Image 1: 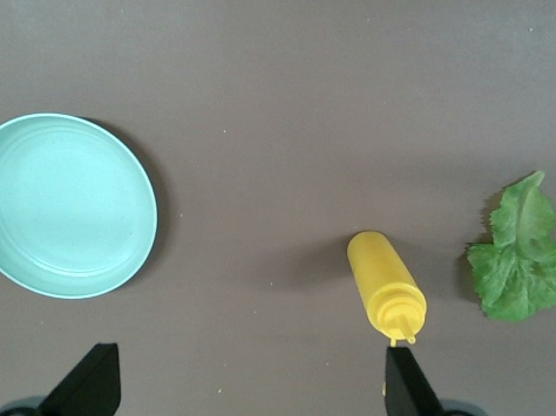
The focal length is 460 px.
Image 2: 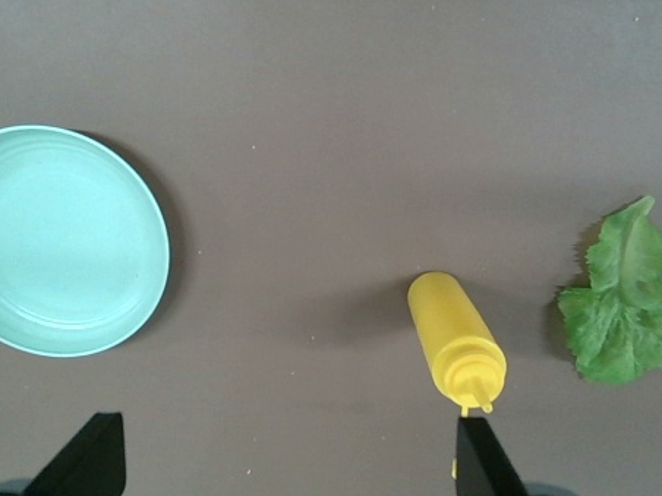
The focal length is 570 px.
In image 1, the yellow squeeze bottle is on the right.
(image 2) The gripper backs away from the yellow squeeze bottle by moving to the left.
